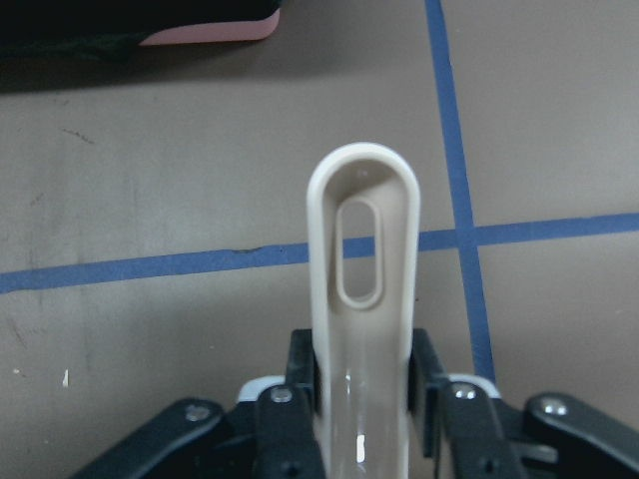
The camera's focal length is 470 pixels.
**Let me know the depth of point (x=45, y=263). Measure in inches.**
Around 8.8 inches.

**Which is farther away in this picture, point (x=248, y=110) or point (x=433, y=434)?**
My answer is point (x=248, y=110).

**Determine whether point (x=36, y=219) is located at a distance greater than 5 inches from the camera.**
yep

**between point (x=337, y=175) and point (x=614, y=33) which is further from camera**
Farther: point (x=614, y=33)

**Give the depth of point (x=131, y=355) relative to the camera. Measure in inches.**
Somewhere near 8.7 inches.

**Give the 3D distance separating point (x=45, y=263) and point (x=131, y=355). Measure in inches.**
Close to 2.4 inches.

